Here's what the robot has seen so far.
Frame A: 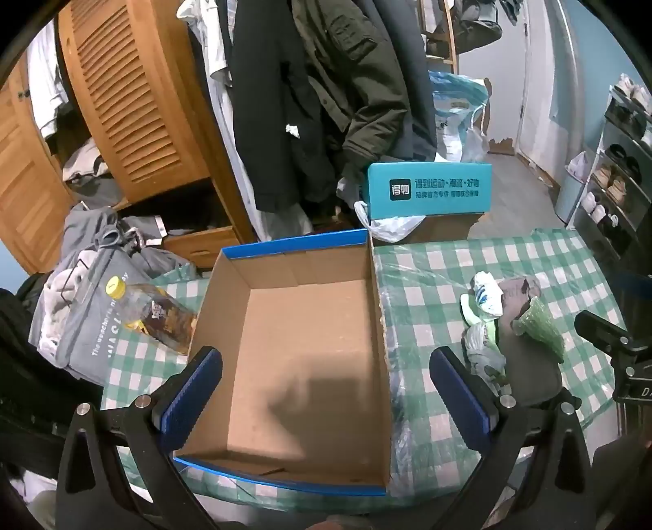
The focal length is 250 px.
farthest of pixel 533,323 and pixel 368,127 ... pixel 368,127
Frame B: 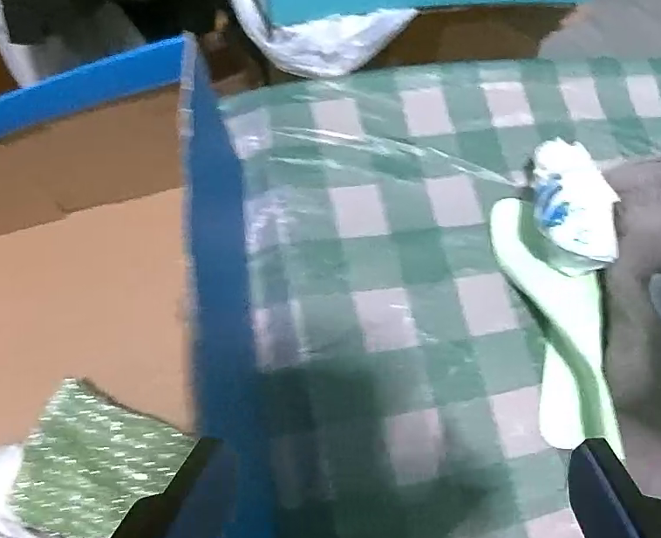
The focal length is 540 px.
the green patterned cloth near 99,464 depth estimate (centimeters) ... 23
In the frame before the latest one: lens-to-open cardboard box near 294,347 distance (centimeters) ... 37
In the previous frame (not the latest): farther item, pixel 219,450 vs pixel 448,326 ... pixel 448,326
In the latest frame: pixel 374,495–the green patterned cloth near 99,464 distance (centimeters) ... 14
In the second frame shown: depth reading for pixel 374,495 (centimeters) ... 24
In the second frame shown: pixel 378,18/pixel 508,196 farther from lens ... pixel 378,18
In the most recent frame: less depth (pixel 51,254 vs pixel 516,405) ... pixel 516,405
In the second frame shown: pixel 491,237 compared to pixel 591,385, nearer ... pixel 591,385
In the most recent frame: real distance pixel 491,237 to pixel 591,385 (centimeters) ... 11
